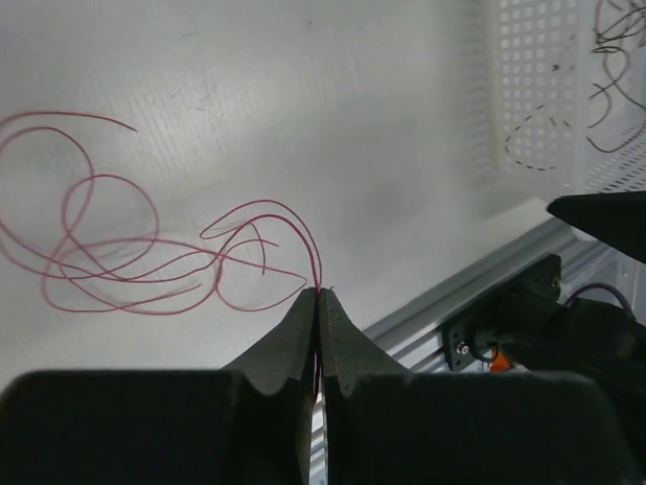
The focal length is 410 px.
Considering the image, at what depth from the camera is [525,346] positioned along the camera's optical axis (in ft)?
0.618

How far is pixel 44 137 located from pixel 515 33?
0.362 meters

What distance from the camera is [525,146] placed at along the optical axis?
0.377 m

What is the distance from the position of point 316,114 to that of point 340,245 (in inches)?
4.24

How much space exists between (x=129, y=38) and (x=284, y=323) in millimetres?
217

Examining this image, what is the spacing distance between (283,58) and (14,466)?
0.963 ft

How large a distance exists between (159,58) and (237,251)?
0.445 ft

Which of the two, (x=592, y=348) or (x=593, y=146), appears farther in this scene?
(x=593, y=146)

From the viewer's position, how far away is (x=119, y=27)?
0.233 meters

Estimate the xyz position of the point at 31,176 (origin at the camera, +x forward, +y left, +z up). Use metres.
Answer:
(0.230, 0.165, 0.038)

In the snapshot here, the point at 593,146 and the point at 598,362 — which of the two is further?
the point at 593,146

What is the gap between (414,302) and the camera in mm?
415

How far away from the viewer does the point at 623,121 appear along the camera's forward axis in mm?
509

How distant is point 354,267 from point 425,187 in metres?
0.100

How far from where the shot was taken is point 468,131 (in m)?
0.390

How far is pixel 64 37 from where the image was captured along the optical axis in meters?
0.222

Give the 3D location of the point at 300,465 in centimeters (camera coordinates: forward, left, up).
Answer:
(6.3, 0.4, -3.5)

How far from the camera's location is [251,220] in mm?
303

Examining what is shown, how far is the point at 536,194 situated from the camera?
1.246ft

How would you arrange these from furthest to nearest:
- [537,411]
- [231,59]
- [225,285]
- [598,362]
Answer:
[225,285]
[231,59]
[598,362]
[537,411]

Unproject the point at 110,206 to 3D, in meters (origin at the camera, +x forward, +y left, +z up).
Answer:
(0.253, 0.132, 0.022)

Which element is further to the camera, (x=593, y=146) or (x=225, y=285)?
(x=593, y=146)

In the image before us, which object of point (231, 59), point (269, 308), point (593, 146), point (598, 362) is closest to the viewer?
point (598, 362)
